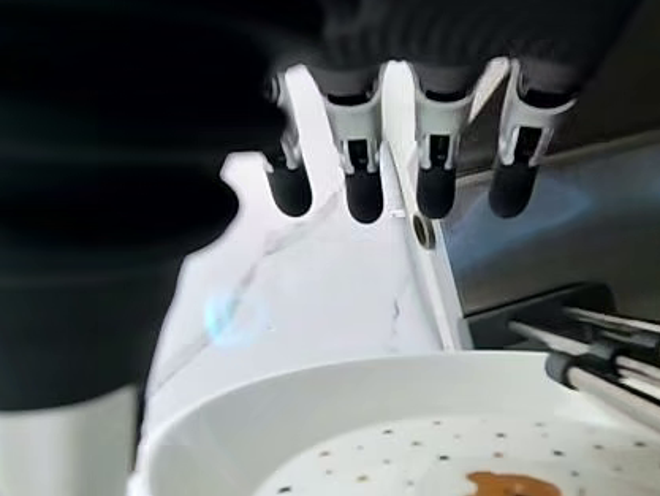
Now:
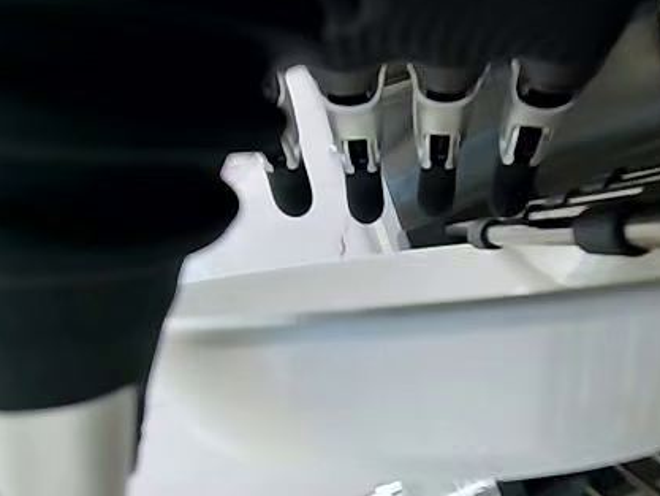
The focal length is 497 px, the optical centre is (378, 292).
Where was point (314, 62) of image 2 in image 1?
on the gripper
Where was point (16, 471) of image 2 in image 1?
on the gripper
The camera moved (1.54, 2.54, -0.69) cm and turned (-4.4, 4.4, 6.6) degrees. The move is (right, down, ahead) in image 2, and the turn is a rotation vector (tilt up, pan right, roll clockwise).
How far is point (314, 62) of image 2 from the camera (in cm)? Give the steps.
In image 1: it moves with the camera, so can't triangulate
Depth by eye ≈ 7.2 cm
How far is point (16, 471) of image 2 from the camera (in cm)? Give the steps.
In image 1: it moves with the camera, so can't triangulate
Depth by eye ≈ 6.0 cm
